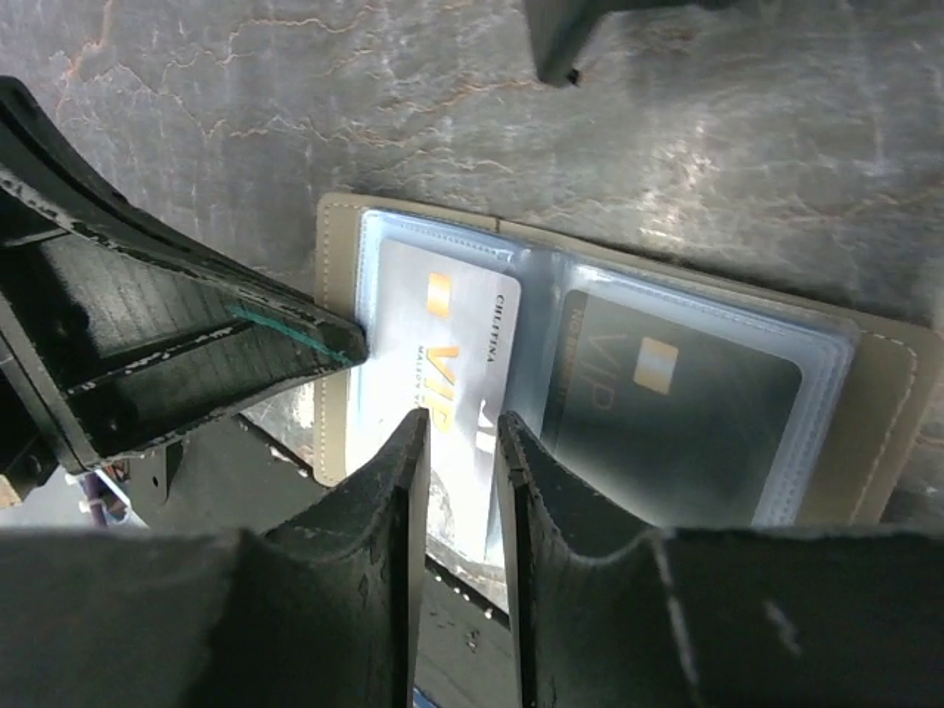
fingertips—the white credit card at 440,339 distance?
About 2.7 centimetres
What is the current distance between the fingertips and the dark card at 667,413?
About 5.1 centimetres
